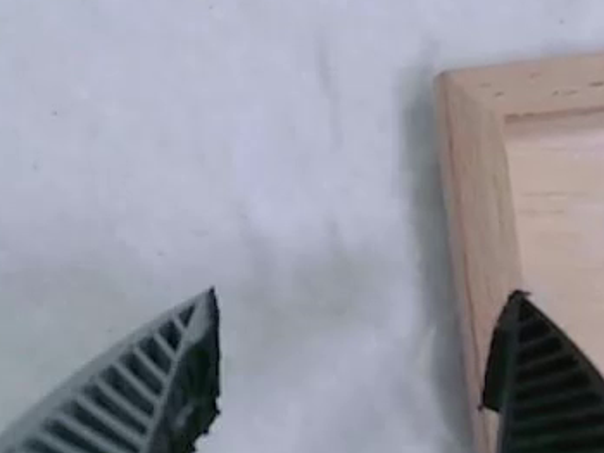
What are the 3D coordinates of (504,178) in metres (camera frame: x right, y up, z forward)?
(0.037, 0.009, 0.145)

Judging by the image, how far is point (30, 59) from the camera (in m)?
0.145

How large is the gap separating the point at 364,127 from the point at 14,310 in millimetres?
74

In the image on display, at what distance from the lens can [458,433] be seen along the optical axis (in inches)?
5.82

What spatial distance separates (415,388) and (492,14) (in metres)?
0.072

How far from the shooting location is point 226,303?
0.479 feet

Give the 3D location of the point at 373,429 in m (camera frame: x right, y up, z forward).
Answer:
(0.013, -0.037, 0.147)

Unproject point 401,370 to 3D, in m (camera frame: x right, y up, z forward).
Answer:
(0.018, -0.027, 0.148)

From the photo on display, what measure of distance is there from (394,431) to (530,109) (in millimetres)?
64

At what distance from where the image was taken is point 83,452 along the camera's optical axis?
0.091 metres

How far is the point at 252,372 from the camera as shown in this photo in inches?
5.75

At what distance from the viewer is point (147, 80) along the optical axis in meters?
0.146

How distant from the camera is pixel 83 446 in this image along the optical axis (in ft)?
0.302

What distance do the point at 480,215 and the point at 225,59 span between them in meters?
0.056

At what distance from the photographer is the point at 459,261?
0.476 feet

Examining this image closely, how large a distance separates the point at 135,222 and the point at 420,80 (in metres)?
0.061

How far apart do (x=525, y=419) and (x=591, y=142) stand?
6.7cm

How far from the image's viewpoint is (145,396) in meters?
0.100
